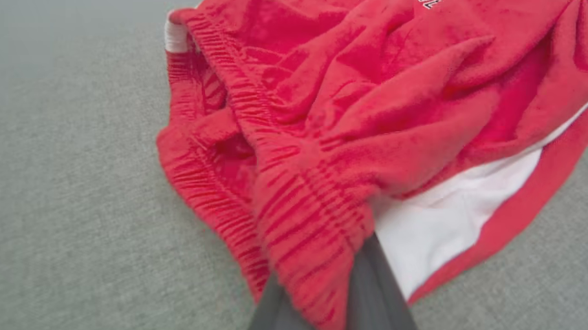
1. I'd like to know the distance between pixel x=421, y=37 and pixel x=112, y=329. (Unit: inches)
7.5 inches.
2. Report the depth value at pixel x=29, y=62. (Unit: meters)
0.245 meters.
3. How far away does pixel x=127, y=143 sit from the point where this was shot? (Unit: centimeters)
16.9 centimeters.
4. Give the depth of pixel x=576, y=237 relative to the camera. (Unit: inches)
4.7 inches.
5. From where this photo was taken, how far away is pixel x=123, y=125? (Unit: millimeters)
179 millimeters.
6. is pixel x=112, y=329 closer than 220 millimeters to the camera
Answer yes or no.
Yes.
